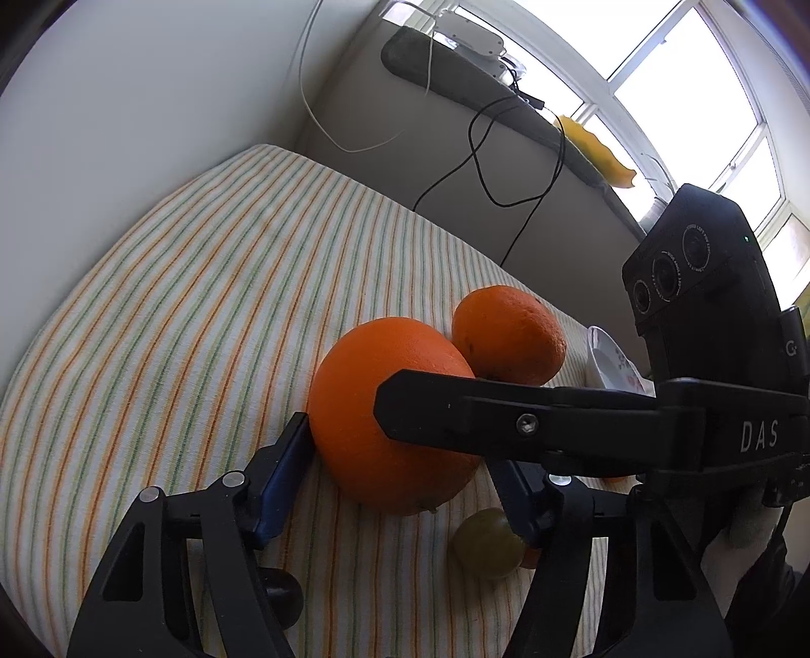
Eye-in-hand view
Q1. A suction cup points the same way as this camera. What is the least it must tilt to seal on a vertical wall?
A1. 39°

